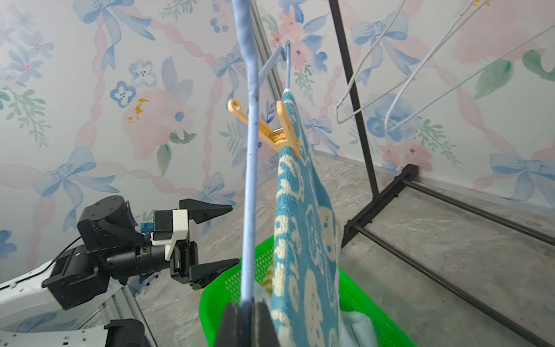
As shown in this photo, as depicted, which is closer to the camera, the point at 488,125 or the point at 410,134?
the point at 488,125

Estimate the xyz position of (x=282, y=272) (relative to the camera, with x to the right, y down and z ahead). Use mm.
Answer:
(1, 35, 119)

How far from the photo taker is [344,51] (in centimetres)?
58.7

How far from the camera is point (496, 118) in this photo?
637 millimetres

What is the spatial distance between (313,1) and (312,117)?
35.5 centimetres

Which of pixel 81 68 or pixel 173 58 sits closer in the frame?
pixel 81 68

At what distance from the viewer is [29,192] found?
65.2 centimetres

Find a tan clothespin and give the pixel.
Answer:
(280, 133)

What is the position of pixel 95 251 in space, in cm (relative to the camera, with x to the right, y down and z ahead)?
(-26.8, 10.6, 42.6)

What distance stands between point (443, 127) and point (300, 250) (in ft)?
2.339

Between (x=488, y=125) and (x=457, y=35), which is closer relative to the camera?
(x=457, y=35)

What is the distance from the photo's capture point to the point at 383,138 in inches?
34.21

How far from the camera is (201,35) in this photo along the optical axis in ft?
2.748

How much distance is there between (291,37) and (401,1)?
0.342 metres

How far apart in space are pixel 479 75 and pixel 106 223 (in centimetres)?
71.5

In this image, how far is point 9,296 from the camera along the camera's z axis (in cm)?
41.2

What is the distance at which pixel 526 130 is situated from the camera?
24.21 inches

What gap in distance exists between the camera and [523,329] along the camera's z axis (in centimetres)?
49.9
